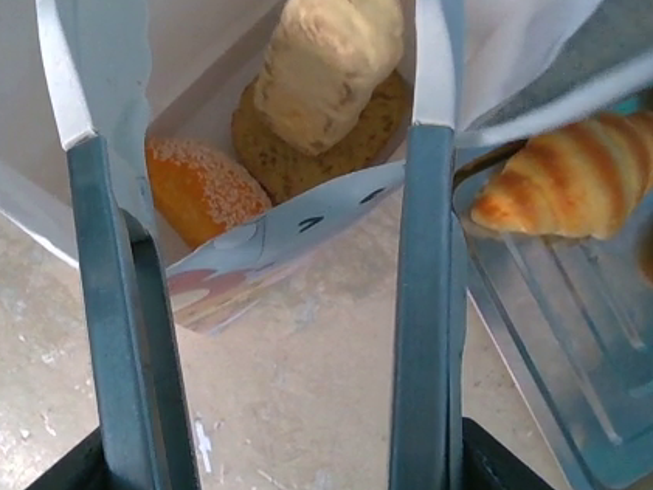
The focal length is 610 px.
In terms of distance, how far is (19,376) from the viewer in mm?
365

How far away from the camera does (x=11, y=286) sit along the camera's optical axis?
371 mm

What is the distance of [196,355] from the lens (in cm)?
38.0

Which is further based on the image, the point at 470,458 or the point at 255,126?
the point at 255,126

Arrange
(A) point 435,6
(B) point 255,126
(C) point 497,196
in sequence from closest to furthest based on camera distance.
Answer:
(A) point 435,6, (B) point 255,126, (C) point 497,196

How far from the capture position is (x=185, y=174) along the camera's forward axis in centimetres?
32.5

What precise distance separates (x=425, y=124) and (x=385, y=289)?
31.0cm

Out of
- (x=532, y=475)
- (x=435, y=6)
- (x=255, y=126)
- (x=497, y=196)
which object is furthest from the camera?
(x=497, y=196)

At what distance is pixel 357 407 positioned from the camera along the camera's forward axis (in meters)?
0.388

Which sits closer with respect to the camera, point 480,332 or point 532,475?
point 532,475

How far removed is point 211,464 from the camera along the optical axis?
0.373m

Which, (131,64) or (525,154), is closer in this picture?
(131,64)

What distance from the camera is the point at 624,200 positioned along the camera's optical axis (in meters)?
0.377

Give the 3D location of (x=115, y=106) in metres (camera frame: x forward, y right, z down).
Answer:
(0.097, -0.035, -0.023)

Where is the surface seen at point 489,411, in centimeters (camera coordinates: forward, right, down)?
(39.8, 10.4, 10.7)

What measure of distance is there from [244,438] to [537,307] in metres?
0.207

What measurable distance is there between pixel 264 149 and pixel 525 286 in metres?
0.192

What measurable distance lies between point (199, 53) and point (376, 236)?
162 millimetres

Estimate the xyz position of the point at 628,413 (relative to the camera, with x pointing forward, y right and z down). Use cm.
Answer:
(40.7, 19.5, 10.9)

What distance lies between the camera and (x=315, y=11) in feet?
0.926

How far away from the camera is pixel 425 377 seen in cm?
8.0

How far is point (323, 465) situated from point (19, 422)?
0.191m

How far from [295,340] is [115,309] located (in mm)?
312
